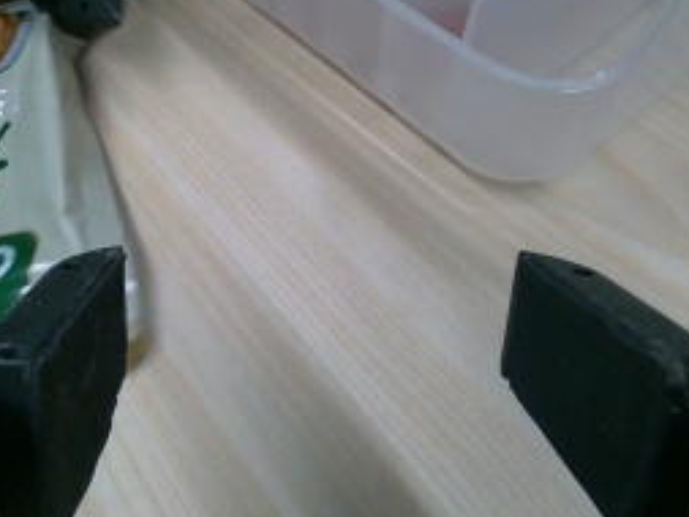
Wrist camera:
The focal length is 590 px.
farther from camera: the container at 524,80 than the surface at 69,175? no
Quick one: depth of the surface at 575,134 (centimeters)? It's about 16.0 centimeters away.
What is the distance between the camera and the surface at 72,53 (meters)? Approximately 0.217 meters.
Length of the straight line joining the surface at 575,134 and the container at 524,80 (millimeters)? Approximately 29 millimeters.
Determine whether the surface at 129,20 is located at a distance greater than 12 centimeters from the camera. yes
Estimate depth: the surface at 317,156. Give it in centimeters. The camera is 19.5 centimeters from the surface at 317,156.
